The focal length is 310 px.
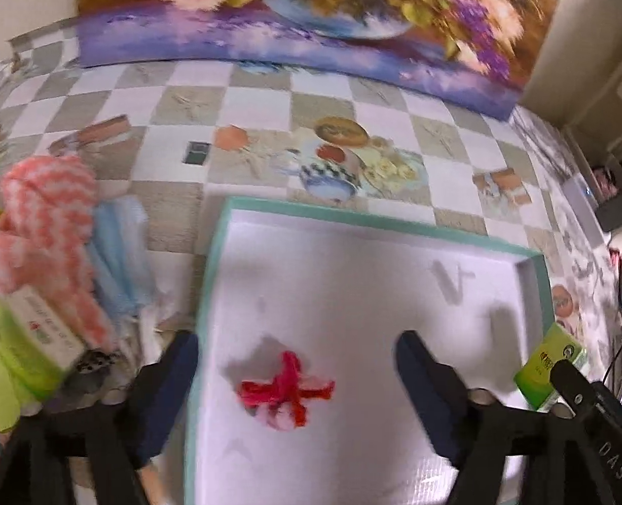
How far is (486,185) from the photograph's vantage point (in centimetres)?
30.4

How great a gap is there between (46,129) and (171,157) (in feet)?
0.56

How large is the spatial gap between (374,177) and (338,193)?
0.04m

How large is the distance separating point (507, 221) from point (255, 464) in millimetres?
330

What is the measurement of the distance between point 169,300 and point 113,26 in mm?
328

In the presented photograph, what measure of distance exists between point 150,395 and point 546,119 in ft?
2.37

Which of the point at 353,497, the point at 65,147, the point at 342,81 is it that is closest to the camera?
the point at 353,497

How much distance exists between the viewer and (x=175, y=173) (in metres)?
0.23

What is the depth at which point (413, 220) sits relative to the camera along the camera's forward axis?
0.861ft

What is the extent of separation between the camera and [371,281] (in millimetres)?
229

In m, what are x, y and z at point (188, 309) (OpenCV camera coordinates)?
(-0.083, 0.039, 0.197)

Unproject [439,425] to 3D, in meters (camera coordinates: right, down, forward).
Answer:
(0.037, 0.049, 0.074)

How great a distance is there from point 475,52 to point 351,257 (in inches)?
12.54

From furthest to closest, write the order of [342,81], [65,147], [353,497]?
[342,81] > [65,147] > [353,497]

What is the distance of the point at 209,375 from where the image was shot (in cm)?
18.1

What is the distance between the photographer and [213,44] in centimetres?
28.2

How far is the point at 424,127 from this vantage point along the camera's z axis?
12.41 inches

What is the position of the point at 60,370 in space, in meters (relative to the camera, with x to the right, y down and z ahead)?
(-0.118, 0.057, 0.104)

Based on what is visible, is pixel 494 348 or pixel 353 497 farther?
pixel 494 348

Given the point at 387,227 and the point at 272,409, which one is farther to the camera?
the point at 387,227

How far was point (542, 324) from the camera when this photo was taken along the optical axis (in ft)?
0.77

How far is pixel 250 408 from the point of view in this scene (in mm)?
178

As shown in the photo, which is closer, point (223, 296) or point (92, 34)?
point (223, 296)
